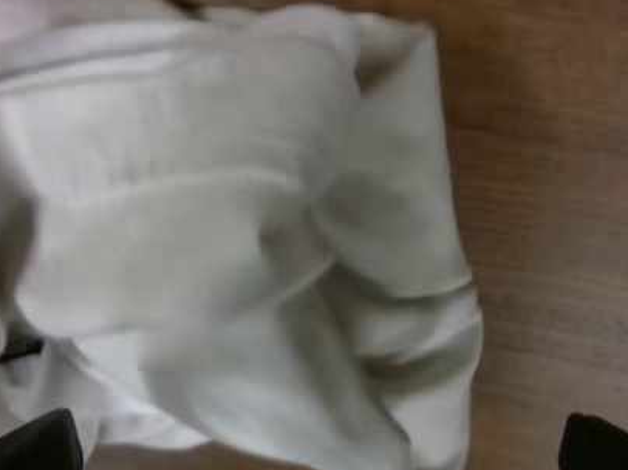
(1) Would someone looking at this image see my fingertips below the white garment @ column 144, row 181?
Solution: Yes.
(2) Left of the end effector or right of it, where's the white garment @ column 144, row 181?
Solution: Left, I think.
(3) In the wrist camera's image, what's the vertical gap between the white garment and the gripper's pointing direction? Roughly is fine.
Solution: Move 34 mm up.
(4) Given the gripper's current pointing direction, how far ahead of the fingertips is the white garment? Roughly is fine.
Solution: 54 mm forward.
